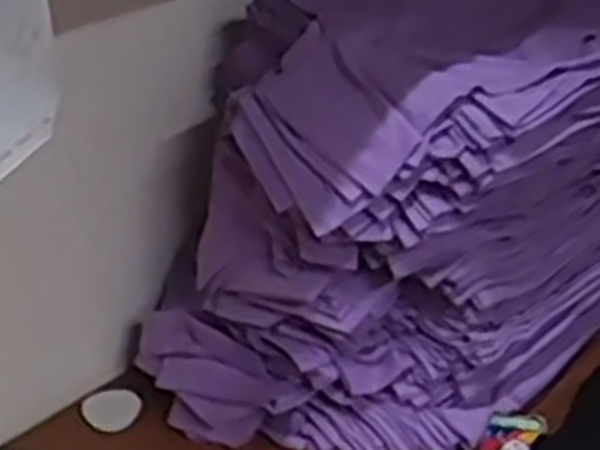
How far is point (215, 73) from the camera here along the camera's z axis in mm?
1162

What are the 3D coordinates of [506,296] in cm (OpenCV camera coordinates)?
(20.3, 7.1, 112.4)

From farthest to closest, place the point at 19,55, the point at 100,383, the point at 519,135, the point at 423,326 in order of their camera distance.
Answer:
the point at 100,383 > the point at 423,326 > the point at 519,135 > the point at 19,55

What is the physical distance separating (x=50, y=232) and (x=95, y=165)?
82mm

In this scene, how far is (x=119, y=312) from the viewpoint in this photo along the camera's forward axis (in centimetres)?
122.2

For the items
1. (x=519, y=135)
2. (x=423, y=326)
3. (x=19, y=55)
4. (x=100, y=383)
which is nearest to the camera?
(x=19, y=55)

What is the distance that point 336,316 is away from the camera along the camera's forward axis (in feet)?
3.52

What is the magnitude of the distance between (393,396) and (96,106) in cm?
41.8

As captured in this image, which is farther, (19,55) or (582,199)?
(582,199)

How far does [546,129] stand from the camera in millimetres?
993

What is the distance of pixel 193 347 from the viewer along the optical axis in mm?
1145

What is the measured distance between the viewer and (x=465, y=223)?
3.354ft

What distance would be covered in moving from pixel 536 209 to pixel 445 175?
0.530ft

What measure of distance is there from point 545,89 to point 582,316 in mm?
358

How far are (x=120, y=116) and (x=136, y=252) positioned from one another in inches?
5.89

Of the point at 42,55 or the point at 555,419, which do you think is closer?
the point at 42,55

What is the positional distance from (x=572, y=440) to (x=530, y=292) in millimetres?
155

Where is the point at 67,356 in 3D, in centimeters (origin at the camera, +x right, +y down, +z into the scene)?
(-24.3, 13.8, 118.4)

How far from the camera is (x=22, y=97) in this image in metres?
0.64

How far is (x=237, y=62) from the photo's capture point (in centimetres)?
109.4

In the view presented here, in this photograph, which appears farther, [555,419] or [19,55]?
[555,419]

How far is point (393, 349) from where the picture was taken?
1113 millimetres

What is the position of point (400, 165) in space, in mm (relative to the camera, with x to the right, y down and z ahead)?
(84, -50, 963)
